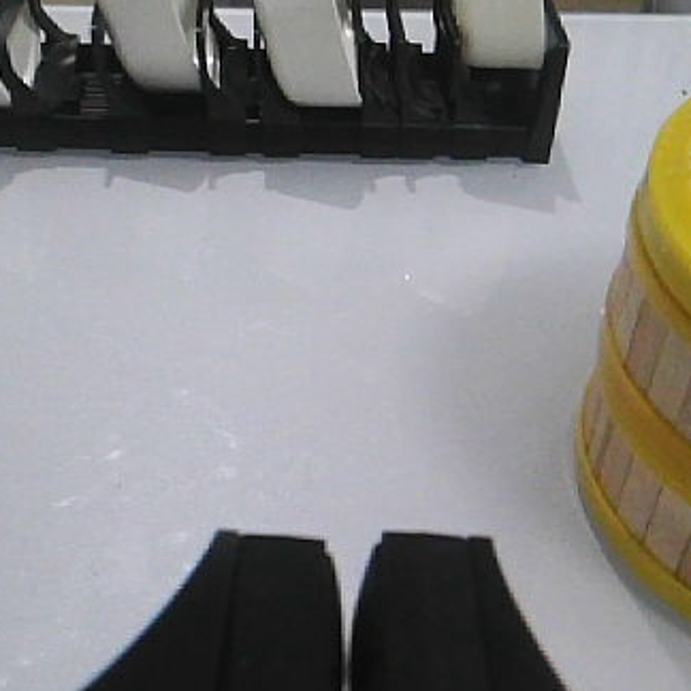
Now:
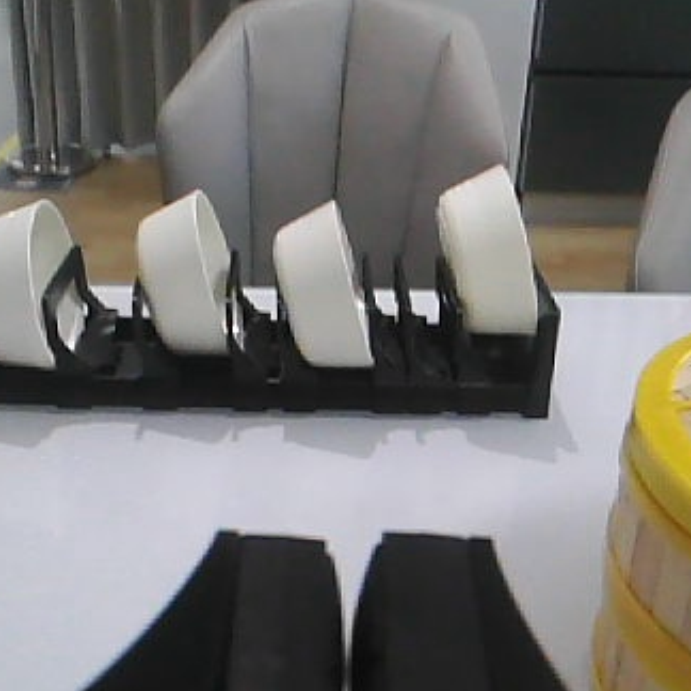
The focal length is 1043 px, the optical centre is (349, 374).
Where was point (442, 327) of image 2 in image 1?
[438, 58]
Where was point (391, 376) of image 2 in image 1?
[381, 116]
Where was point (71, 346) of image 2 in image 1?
[28, 80]
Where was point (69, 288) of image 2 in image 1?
[21, 12]
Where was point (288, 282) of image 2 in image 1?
[268, 8]
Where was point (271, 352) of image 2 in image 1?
[250, 87]
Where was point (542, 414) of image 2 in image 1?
[544, 159]
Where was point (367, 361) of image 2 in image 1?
[355, 100]
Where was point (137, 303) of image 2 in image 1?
[97, 32]
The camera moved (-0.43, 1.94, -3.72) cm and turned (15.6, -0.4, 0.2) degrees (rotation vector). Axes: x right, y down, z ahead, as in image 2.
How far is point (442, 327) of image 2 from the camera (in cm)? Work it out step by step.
Same point in image 1: (438, 58)
Lens distortion: small
Without the rotation = (438, 58) rotated by (-15.6, 0.4, -0.2) degrees = (441, 351)
Shift in y = 351 - 327 = 24 px
Pixels from centre = 351 - 374 = -23 px
Depth = (focal length * move down - pixels from centre * move ahead) / shift = (1043 * 1.94 - (-23) * (-3.72)) / 24 = (2023.42 - 85.56) / 24 = 1937.86 / 24 = 80.7 cm
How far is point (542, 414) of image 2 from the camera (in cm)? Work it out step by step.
Same point in image 1: (544, 159)
Lens distortion: small
Without the rotation = (544, 159) rotated by (-15.6, 0.4, -0.2) degrees = (548, 445)
Shift in y = 445 - 414 = 31 px
Pixels from centre = 445 - 374 = 71 px
Depth = (focal length * move down - pixels from centre * move ahead) / shift = (1043 * 1.94 - 71 * (-3.72)) / 31 = (2023.42 - (-264.12)) / 31 = 2287.54 / 31 = 73.8 cm
